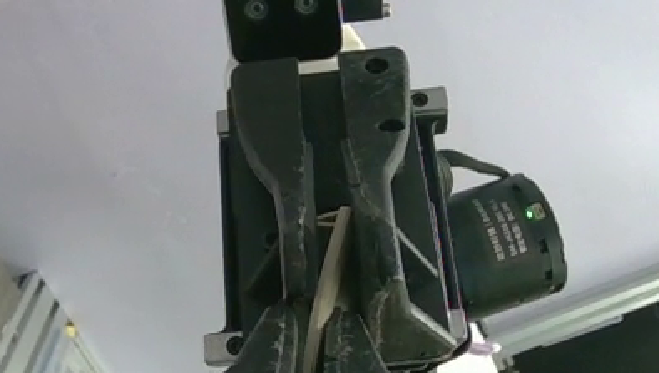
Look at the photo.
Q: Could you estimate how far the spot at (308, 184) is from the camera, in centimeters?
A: 19.1 centimeters
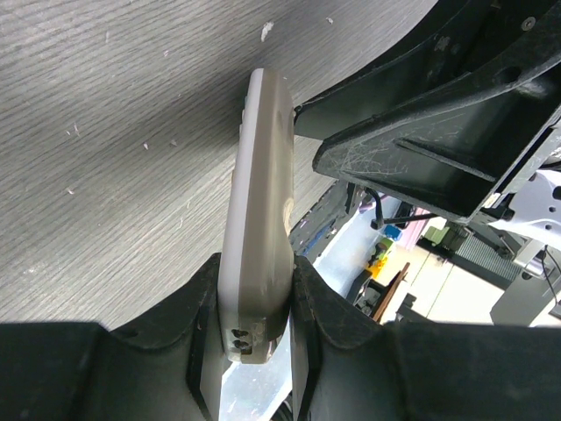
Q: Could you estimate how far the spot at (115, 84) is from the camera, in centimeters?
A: 12.5 centimeters
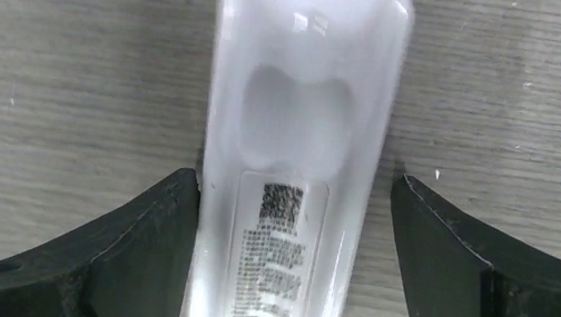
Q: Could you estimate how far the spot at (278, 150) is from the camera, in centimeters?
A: 12.3 centimeters
